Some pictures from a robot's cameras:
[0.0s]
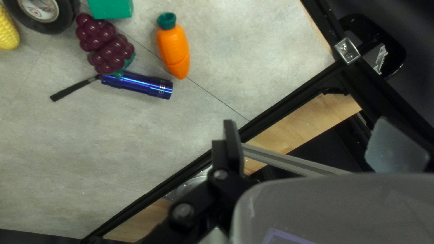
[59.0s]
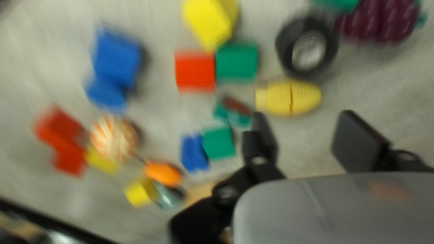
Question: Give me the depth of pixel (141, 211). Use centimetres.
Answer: Approx. 54.2 cm.

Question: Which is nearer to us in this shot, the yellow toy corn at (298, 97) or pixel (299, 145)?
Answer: The yellow toy corn at (298, 97).

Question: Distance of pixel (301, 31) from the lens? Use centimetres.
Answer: Approx. 22.0 cm.

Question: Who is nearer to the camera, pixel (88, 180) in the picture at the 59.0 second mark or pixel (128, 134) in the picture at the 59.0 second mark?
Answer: Pixel (128, 134) in the picture at the 59.0 second mark.

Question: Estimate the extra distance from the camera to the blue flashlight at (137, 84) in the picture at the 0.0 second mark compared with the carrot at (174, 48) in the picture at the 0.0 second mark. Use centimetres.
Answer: Approx. 4.2 cm.

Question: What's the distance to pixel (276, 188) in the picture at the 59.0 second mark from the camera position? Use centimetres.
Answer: Approx. 7.9 cm.

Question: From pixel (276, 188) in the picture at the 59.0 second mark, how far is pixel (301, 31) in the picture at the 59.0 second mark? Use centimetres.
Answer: Approx. 18.4 cm.

